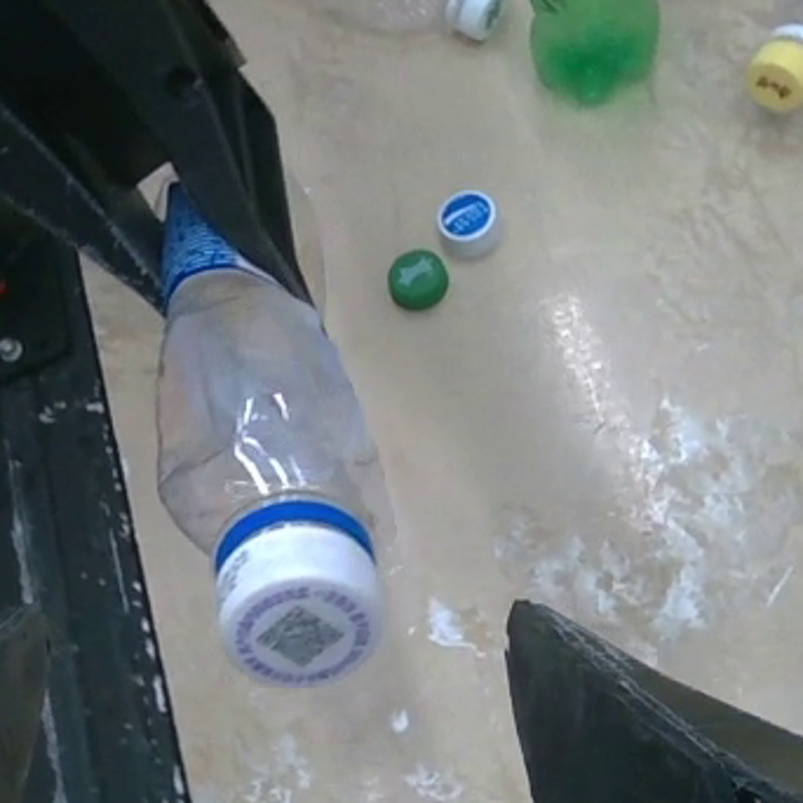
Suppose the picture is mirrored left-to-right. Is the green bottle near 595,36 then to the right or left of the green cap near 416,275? left
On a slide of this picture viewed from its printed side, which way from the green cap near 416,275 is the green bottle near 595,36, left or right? right
